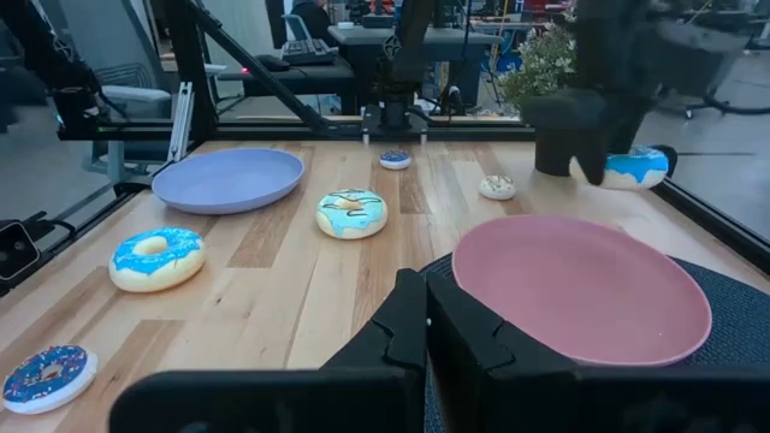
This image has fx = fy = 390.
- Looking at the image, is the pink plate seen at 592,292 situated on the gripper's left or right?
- right
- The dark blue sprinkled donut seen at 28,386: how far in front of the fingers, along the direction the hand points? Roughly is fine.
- around 0.09 metres
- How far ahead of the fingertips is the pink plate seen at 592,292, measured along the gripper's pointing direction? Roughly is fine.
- around 0.20 metres
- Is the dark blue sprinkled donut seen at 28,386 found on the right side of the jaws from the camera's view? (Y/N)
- N
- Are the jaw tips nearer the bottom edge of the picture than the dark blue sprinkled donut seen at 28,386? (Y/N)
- N
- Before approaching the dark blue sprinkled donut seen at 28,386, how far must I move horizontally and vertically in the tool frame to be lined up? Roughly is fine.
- left 0.23 metres and down 0.13 metres
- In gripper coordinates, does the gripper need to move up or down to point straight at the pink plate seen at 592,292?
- down
